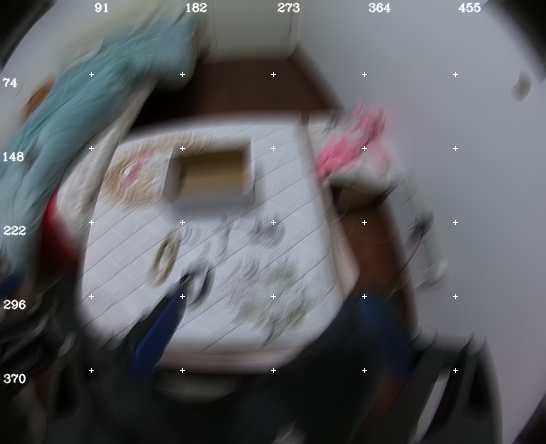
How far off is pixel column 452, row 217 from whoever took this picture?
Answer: Looks like 19.3 inches.
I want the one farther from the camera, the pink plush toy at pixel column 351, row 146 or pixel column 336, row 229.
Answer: My answer is the pink plush toy at pixel column 351, row 146.
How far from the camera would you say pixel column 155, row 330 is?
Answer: Estimated at 3.0 inches.
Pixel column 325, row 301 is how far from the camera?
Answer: 14.4 inches from the camera.
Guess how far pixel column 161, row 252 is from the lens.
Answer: 15.0 inches.
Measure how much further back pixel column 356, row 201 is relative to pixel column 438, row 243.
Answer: Around 12.3 inches, I think.
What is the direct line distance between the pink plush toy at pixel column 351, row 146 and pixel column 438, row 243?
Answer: About 21.4 inches, straight-line.
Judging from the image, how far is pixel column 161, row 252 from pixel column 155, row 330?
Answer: 13.7 inches or so.
